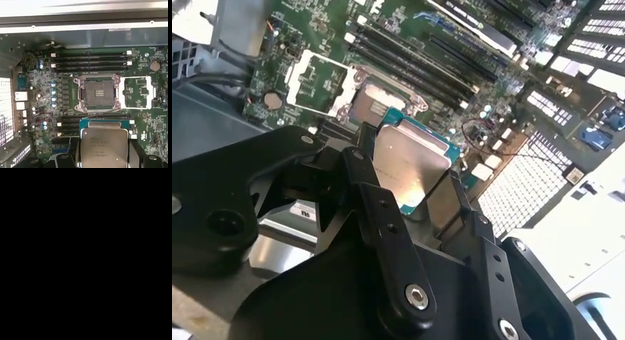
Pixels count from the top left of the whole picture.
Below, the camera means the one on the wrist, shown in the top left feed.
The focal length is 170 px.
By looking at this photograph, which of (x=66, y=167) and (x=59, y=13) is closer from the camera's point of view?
(x=66, y=167)

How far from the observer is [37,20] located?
205 millimetres

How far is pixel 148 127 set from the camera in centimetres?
34.9

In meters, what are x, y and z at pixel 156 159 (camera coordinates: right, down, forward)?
(0.045, 0.047, 0.104)

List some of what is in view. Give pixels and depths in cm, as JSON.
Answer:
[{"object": "motherboard", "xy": [143, 116], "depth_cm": 34.9}, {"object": "cpu", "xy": [104, 149], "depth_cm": 15.3}]

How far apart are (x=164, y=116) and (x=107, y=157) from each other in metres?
0.244

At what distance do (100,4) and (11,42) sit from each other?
0.145 metres

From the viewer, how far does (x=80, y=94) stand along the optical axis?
0.352 m

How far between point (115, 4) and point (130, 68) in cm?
16.9

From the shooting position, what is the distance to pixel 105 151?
0.502 ft

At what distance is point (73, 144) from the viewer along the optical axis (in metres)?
0.140

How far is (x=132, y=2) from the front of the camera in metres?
0.197

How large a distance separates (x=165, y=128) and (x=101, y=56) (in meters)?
0.200

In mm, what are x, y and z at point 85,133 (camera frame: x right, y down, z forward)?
(2, 45, 156)

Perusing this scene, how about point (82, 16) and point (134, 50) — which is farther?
point (134, 50)

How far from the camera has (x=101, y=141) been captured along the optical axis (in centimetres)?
15.4

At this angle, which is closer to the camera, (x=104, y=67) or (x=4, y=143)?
(x=4, y=143)

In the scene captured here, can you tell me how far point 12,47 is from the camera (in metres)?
0.273
